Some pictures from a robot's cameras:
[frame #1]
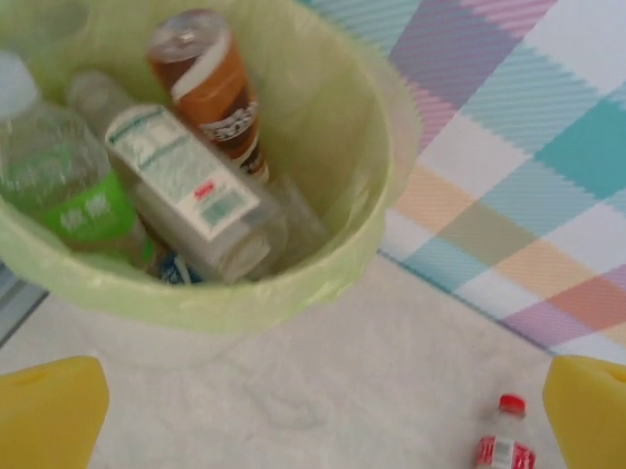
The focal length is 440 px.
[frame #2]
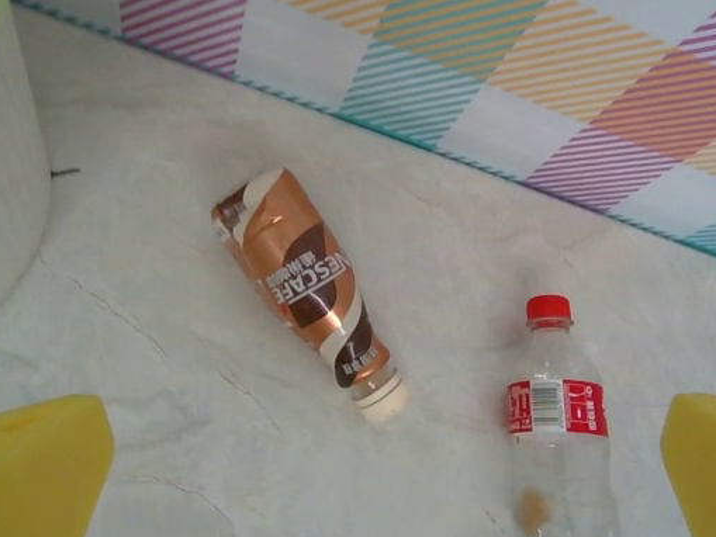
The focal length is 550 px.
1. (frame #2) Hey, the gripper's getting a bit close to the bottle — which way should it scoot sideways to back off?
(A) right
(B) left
(B)
